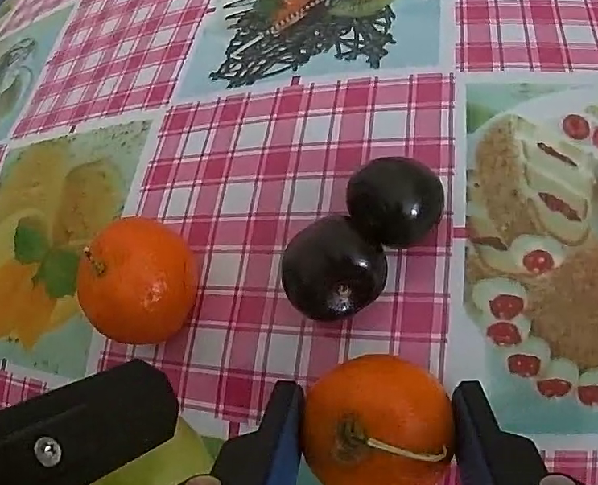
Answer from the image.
Operator: Tell me the distance from the camera to the spot at pixel (177, 359). Give it in centimeters.
Robot: 15.5 cm
Operator: What's the z-distance of the spot at pixel (2, 107) from the camera, in centimeters?
Robot: 27.9 cm
Operator: Of the spot at pixel (553, 92) and the spot at pixel (550, 322), which has the smaller depth?
Robot: the spot at pixel (550, 322)
Operator: When you look at this photo, can you tell me which of the two, the spot at pixel (162, 289) or the spot at pixel (41, 157), is positioned farther away from the camera that took it?
Robot: the spot at pixel (41, 157)
Operator: From this vantage point, how far off is the spot at pixel (564, 39), in centimeters?
Robot: 15.2 cm
Operator: Let me check the distance from the spot at pixel (41, 157) to the spot at pixel (162, 289). Give it in centimeters.
Robot: 14.4 cm
